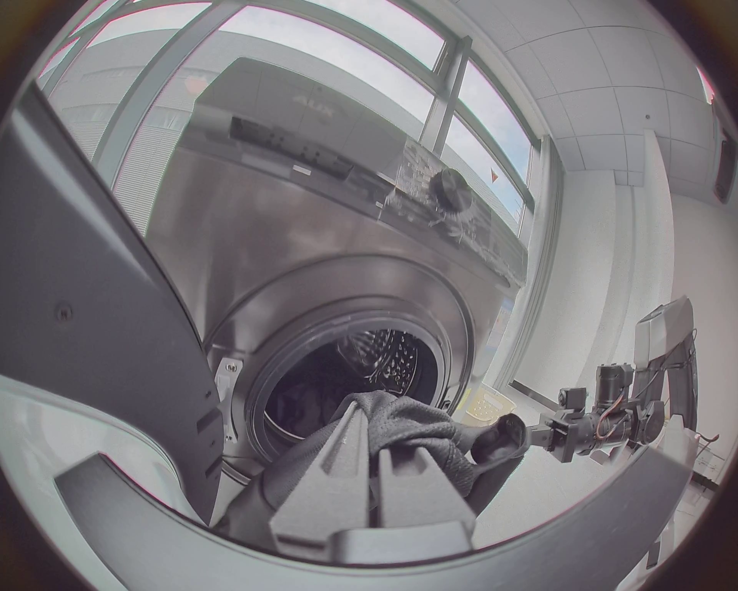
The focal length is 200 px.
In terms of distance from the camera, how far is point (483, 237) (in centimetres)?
26.7

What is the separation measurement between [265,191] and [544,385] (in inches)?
107.50

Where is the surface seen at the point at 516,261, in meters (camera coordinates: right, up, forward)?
(0.285, 0.065, 0.328)

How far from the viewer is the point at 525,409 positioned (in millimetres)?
1399

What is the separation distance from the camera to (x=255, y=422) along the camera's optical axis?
19.8 cm

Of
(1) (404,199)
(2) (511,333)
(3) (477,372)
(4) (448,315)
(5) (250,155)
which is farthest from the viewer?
(2) (511,333)

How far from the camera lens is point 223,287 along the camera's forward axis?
157 mm

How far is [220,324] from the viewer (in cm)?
16.4

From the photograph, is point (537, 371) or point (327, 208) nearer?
point (327, 208)

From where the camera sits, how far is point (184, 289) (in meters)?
0.141

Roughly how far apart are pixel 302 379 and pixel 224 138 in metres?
0.472

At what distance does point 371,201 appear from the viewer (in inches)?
7.39

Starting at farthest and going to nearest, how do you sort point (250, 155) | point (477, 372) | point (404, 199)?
point (477, 372), point (404, 199), point (250, 155)

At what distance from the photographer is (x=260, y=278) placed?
170mm

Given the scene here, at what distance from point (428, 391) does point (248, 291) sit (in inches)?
13.23

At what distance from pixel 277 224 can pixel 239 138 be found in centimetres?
8.7

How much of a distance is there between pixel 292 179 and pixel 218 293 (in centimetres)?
12.2

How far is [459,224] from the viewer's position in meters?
0.238

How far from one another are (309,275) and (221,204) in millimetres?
104

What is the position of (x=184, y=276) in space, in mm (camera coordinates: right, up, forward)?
(-164, 17, 138)

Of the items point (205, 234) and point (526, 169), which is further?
point (526, 169)

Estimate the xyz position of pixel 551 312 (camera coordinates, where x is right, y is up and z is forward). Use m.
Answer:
(2.030, -0.191, 1.728)

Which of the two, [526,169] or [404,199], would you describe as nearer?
[404,199]
